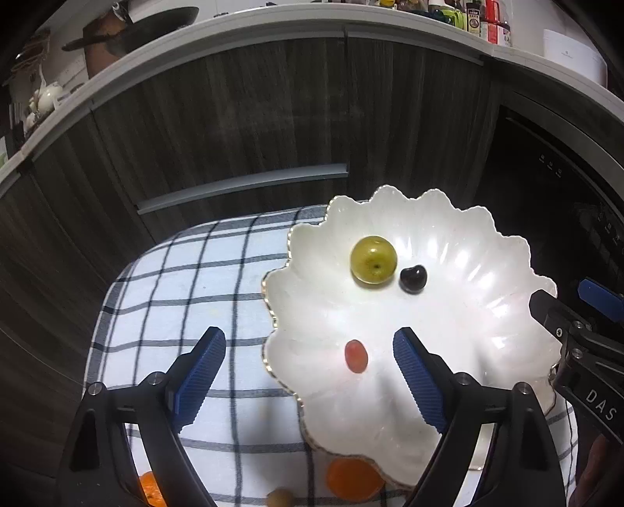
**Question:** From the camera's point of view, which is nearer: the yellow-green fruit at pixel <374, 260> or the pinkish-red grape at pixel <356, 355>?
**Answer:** the pinkish-red grape

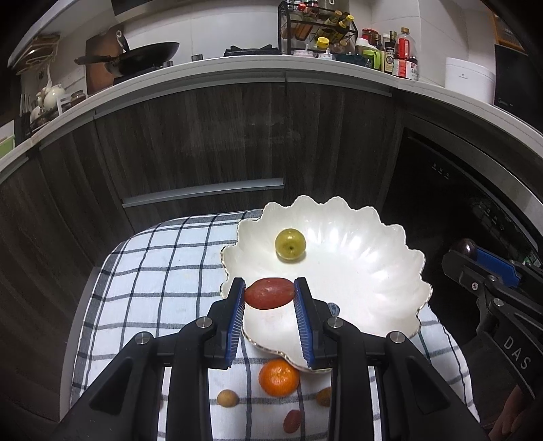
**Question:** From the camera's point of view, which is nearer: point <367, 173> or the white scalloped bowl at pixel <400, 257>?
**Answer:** the white scalloped bowl at pixel <400, 257>

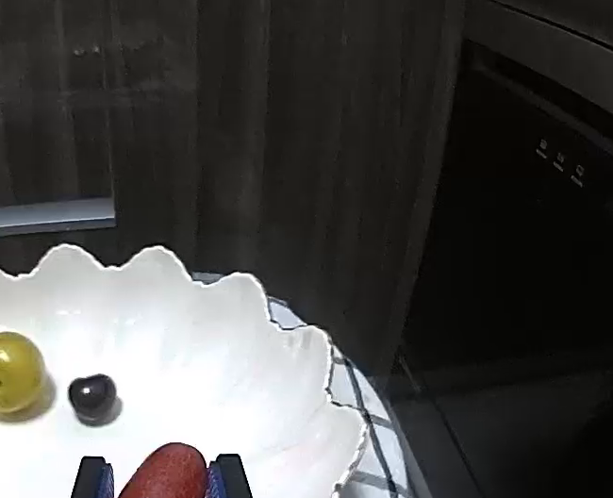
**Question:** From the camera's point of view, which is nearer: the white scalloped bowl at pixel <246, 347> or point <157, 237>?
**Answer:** the white scalloped bowl at pixel <246, 347>

